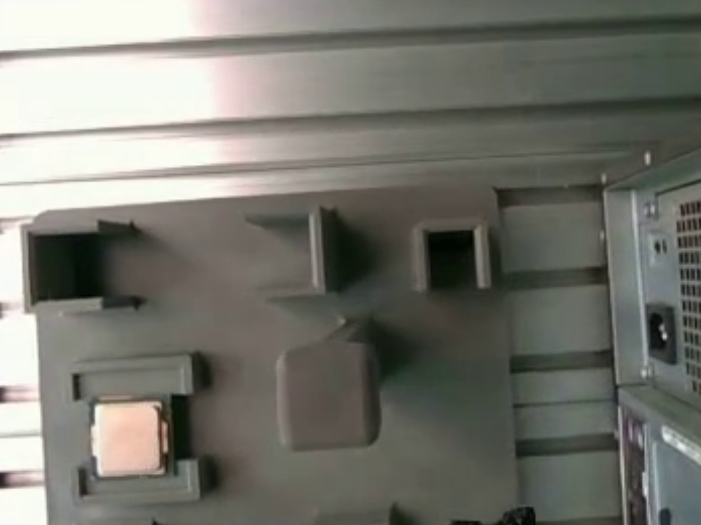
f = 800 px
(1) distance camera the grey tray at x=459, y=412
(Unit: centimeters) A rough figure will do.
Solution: 37
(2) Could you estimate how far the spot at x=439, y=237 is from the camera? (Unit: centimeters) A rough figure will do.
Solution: 35
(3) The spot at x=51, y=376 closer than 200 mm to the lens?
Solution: no
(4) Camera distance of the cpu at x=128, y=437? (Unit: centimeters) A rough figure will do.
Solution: 37
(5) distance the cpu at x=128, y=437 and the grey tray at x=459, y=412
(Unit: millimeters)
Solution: 150
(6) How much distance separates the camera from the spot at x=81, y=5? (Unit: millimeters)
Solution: 397
